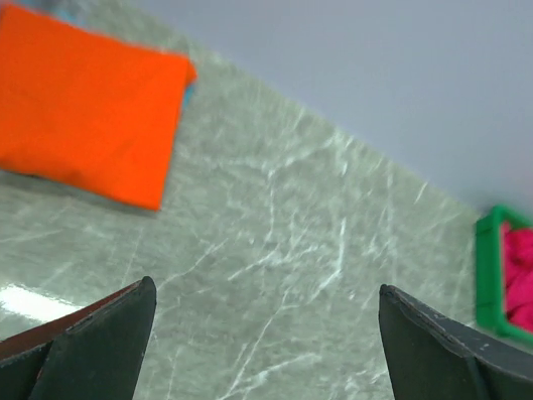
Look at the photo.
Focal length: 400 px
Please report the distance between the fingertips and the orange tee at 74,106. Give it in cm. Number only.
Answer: 39.5
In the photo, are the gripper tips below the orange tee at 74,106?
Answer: yes
